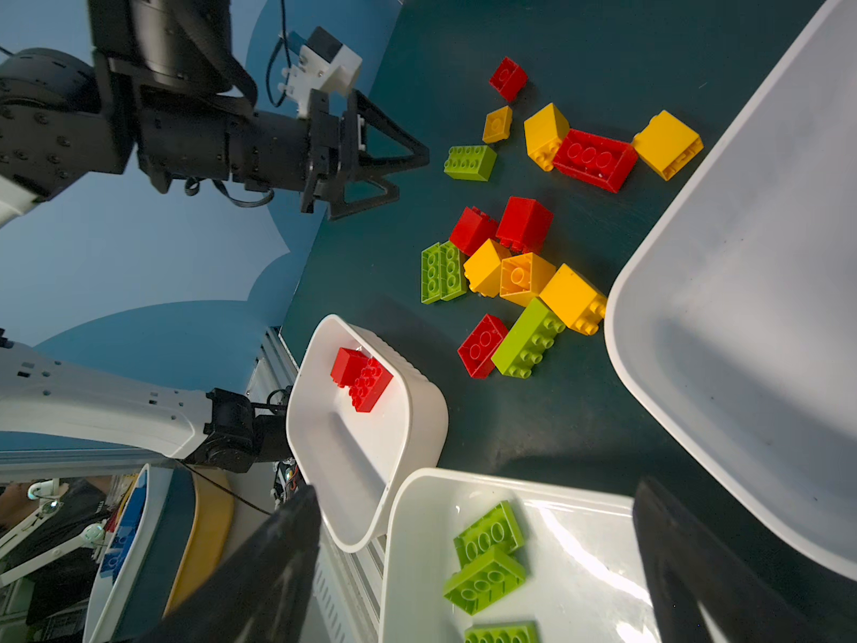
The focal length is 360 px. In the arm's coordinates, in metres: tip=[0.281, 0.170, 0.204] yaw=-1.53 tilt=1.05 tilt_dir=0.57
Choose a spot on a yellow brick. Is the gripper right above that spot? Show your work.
Yellow brick: at (574, 300)
Spot straight below the gripper: (666, 469)
Gap right in the picture: about -0.033 m
Gap up in the picture: about 0.107 m
Picture right, in the arm's axes = (cos(yaw), sin(yaw)) = (cos(-1.53), sin(-1.53)) = (0.041, -0.999)
Picture up, in the arm's axes = (-sin(yaw), cos(yaw)) = (0.999, 0.041)
Move = gap right * picture right + gap up * picture up = -0.033 * (0.041, -0.999) + 0.107 * (0.999, 0.041) = (0.106, 0.037) m
Goal = tip + move = (0.281, 0.170) + (0.106, 0.037) = (0.387, 0.207) m
Distance to move = sqrt(0.106^2 + 0.037^2) = 0.112 m
Lined up (within 0.02 m)? 0.112 >= 0.02, so no
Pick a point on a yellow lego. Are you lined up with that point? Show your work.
Yellow lego: at (667, 143)
Spot straight below the gripper: (666, 469)
Gap right in the picture: about 0.046 m
Gap up in the picture: about 0.205 m
Picture right, in the arm's axes = (cos(yaw), sin(yaw)) = (cos(-1.53), sin(-1.53)) = (0.041, -0.999)
Picture up, in the arm's axes = (-sin(yaw), cos(yaw)) = (0.999, 0.041)
Move = gap right * picture right + gap up * picture up = 0.046 * (0.041, -0.999) + 0.205 * (0.999, 0.041) = (0.207, -0.038) m
Goal = tip + move = (0.281, 0.170) + (0.207, -0.038) = (0.488, 0.132) m
Distance to move = sqrt(0.207^2 + (-0.038)^2) = 0.210 m
Lined up (within 0.02 m)? 0.210 >= 0.02, so no
